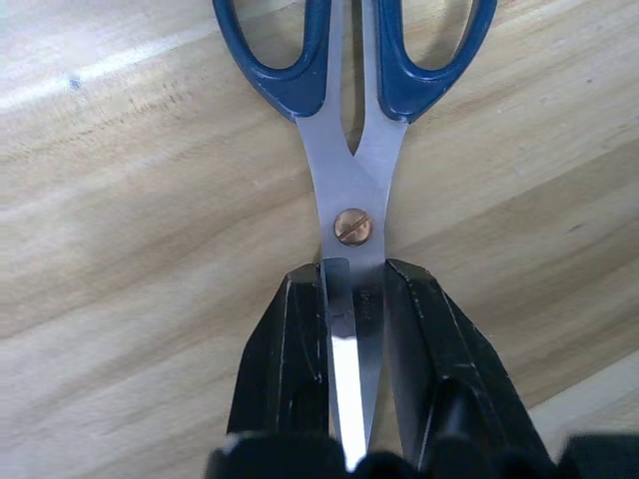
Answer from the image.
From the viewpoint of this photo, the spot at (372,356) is 10.5 centimetres away.
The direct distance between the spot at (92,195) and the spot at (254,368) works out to 7.1 centimetres.
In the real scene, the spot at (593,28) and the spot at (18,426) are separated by 20.2 centimetres, point to point.
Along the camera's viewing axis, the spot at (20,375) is 10.6 centimetres out.
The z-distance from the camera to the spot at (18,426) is 10.7 centimetres.
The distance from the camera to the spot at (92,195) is 10.6 centimetres.
